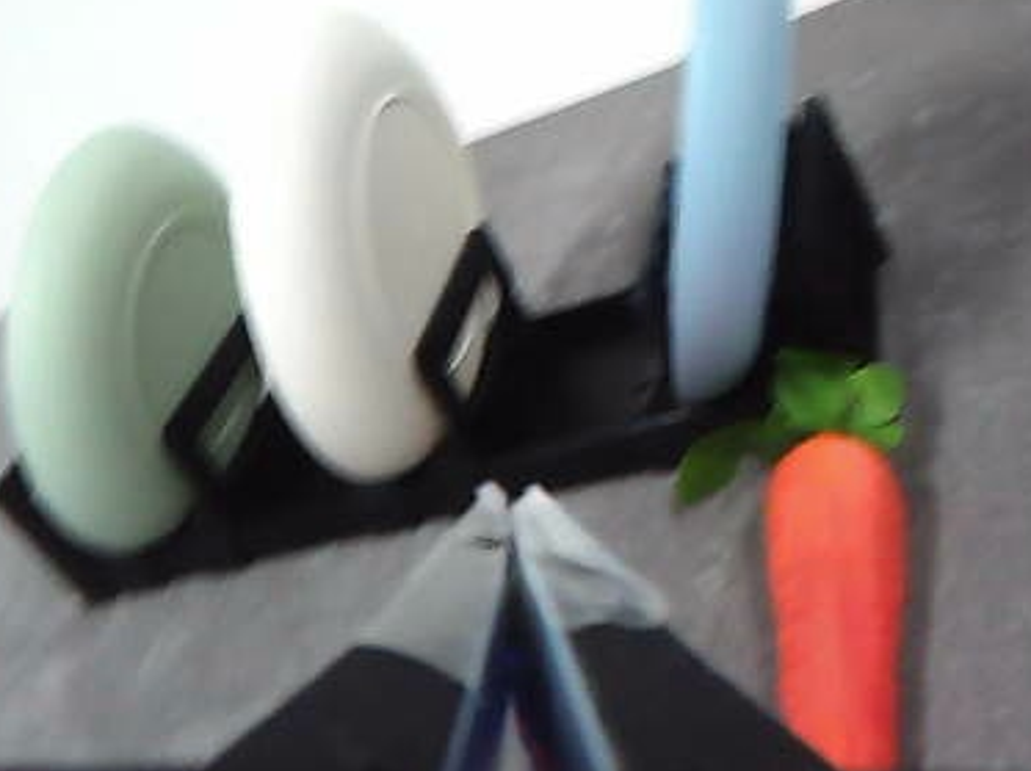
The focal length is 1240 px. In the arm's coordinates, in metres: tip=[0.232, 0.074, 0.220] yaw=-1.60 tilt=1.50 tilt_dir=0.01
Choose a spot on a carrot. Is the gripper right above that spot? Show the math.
Carrot: at (833, 512)
Going straight down, the gripper lands: below the image
Error right in the image ≈ 0.028 m
Error up in the image ≈ 0.191 m
Image right, in the arm's axes = (cos(yaw), sin(yaw)) = (cos(-1.60), sin(-1.60)) = (-0.029, -1.000)
Image up, in the arm's axes = (-sin(yaw), cos(yaw)) = (1.000, -0.029)
Move = error right × image right + error up × image up = 0.028 × (-0.029, -1.000) + 0.191 × (1.000, -0.029) = (0.190, -0.034) m
Target = tip + move = (0.232, 0.074) + (0.190, -0.034) = (0.422, 0.040) m
Length of the move = √(0.190² + (-0.034)²) = 0.193 m
Lined up (within 0.02 m)? 0.193 ≥ 0.02, so no
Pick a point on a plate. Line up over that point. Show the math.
Plate: at (125, 299)
Going straight down, the gripper lands: below the image
Error right in the image ≈ -0.213 m
Error up in the image ≈ 0.364 m
Image right, in the arm's axes = (cos(yaw), sin(yaw)) = (cos(-1.60), sin(-1.60)) = (-0.029, -1.000)
Image up, in the arm's axes = (-sin(yaw), cos(yaw)) = (1.000, -0.029)
Move = error right × image right + error up × image up = -0.213 × (-0.029, -1.000) + 0.364 × (1.000, -0.029) = (0.370, 0.202) m
Target = tip + move = (0.232, 0.074) + (0.370, 0.202) = (0.602, 0.276) m
Length of the move = √(0.370² + 0.202²) = 0.422 m
Lined up before moving (within 0.02 m)? 0.422 ≥ 0.02, so no
